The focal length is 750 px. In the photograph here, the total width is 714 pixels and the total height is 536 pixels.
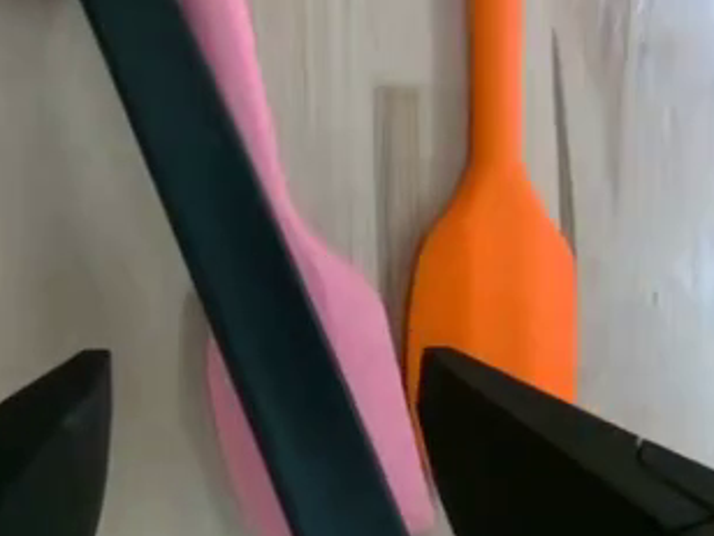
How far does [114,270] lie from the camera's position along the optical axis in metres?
0.143

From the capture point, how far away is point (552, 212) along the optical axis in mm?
179

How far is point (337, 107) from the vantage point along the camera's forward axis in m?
0.162

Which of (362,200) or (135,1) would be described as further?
(362,200)

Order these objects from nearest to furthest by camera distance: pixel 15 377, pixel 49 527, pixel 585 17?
pixel 49 527 → pixel 15 377 → pixel 585 17

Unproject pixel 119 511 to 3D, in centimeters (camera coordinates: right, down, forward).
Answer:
(-4.6, 4.8, 14.1)

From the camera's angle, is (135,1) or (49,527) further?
(135,1)

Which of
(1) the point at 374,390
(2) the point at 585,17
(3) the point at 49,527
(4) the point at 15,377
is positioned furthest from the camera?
(2) the point at 585,17

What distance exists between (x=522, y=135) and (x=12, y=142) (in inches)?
4.35

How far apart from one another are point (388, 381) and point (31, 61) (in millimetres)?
97

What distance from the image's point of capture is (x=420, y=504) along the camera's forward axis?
162mm

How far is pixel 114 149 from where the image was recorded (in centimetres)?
14.5

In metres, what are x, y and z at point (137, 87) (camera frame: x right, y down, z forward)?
(-0.041, -0.034, 0.136)

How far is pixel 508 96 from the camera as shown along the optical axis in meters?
0.172

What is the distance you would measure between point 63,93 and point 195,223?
0.128 ft

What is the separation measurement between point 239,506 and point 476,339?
0.059 meters

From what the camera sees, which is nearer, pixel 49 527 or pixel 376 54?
pixel 49 527

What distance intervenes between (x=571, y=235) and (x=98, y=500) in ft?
0.408

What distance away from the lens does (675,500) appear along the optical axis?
0.234ft

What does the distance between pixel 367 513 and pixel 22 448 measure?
3.26 inches

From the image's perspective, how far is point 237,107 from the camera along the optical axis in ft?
0.497

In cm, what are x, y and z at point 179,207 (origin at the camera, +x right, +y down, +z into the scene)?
(-3.3, -1.1, 13.6)

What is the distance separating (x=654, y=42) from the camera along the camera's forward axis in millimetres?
192
